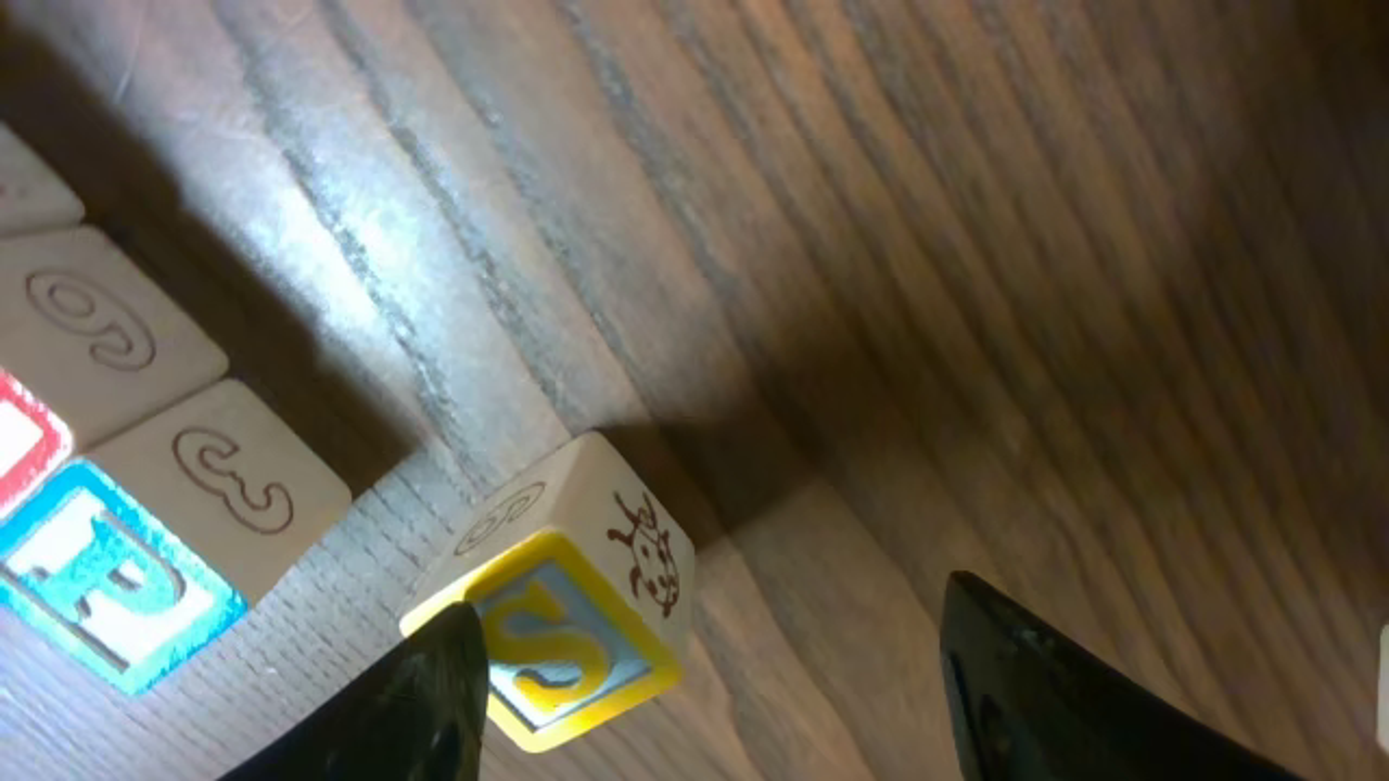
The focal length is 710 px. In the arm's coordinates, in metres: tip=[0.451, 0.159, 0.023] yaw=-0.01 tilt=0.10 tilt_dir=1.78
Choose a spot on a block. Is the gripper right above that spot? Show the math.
Block: at (567, 562)
Where the gripper would land: (688, 595)
Error right in the image ~ -0.016 m
Error up in the image ~ 0.011 m
Image right, in the arm's axes = (cos(yaw), sin(yaw)) = (cos(-0.01), sin(-0.01)) = (1.000, -0.010)
Image up, in the arm's axes = (-sin(yaw), cos(yaw)) = (0.010, 1.000)
Move = error right * image right + error up * image up = -0.016 * (1.000, -0.010) + 0.011 * (0.010, 1.000) = (-0.016, 0.011) m
Target = tip + move = (0.451, 0.159) + (-0.016, 0.011) = (0.435, 0.170) m
Length of the move = sqrt((-0.016)**2 + 0.011**2) = 0.019 m
Lined up (within 0.02 m)? 0.019 < 0.02, so yes
